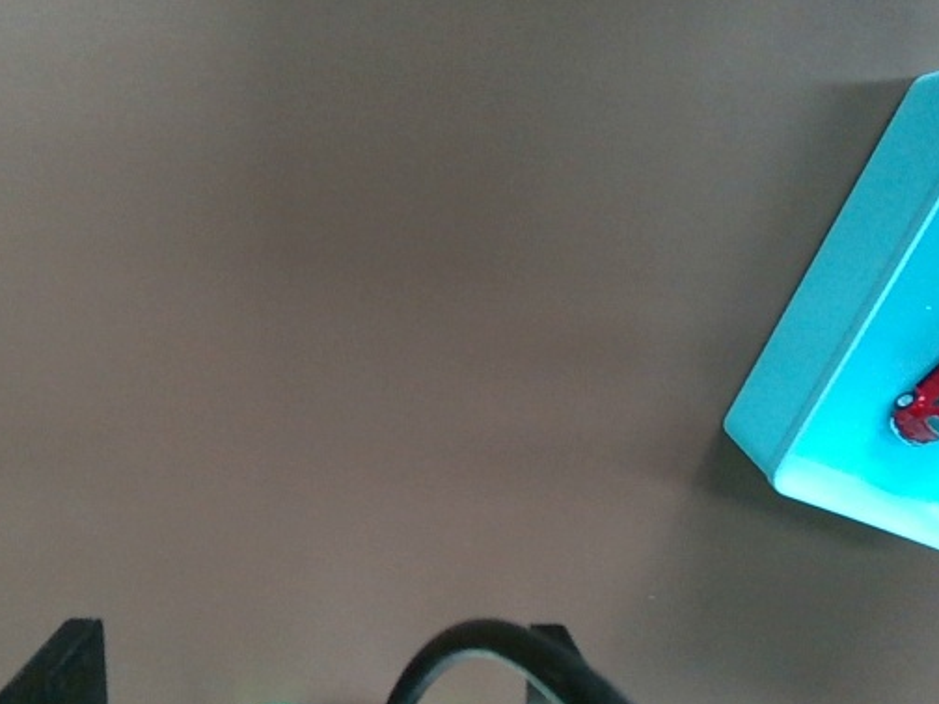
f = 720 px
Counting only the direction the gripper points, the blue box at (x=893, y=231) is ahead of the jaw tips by 10.7 in.
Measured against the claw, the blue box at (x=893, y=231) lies right.
